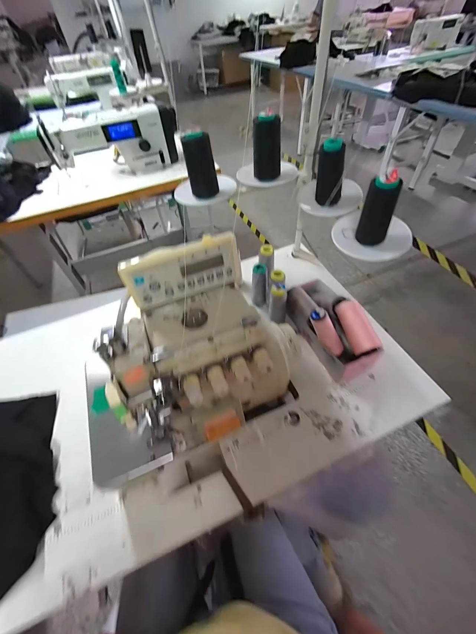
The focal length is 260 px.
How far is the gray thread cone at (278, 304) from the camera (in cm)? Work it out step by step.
Opposite edges: (279, 285), (276, 323)
Actual size ~ 8.2 cm
Size in pixels = sqrt((279 - 276)**2 + (323 - 285)**2) = 38 px
Distance = focal length * actual size / size in pixels = 260 * 8.2 / 38 = 56.1 cm
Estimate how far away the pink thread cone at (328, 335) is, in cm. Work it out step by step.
Opposite edges: (314, 309), (338, 357)
Actual size ~ 9.9 cm
Size in pixels = sqrt((338 - 314)**2 + (357 - 309)**2) = 54 px
Distance = focal length * actual size / size in pixels = 260 * 9.9 / 54 = 47.7 cm
